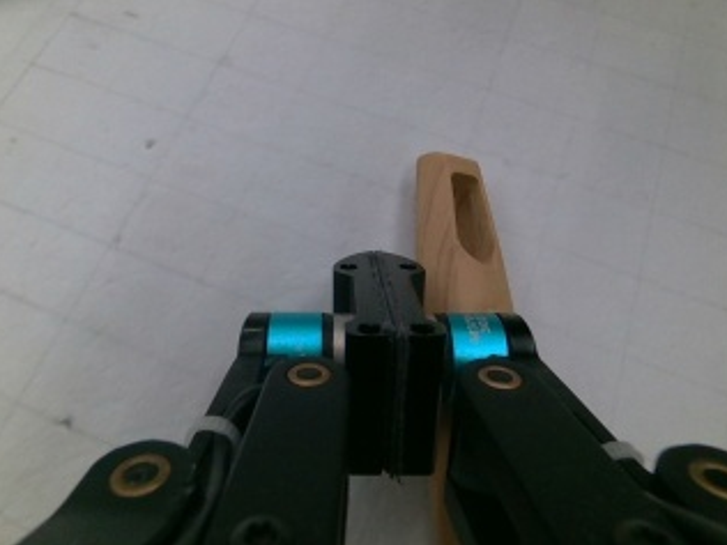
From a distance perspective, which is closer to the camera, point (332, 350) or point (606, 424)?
point (332, 350)

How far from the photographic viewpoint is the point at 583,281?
121mm

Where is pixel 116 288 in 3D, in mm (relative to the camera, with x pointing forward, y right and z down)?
(111, -57, 4)

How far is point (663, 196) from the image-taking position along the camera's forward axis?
0.430 feet

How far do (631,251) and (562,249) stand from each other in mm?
17

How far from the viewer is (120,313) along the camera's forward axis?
0.109 metres

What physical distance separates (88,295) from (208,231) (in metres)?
0.031

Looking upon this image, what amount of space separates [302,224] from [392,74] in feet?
0.167

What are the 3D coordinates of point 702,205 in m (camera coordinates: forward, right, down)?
(0.131, 0.085, -0.017)

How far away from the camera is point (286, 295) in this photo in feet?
0.374

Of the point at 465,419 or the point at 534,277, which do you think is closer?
the point at 465,419

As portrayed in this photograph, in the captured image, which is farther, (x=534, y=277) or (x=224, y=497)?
(x=534, y=277)

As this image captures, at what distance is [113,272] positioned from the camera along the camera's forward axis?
11.2 centimetres

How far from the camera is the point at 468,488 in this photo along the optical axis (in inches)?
2.73

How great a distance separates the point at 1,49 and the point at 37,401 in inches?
3.91

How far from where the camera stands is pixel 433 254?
98 millimetres

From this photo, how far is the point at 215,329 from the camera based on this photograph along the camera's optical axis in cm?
11.0

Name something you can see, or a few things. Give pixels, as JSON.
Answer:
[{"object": "handle", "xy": [461, 226]}]
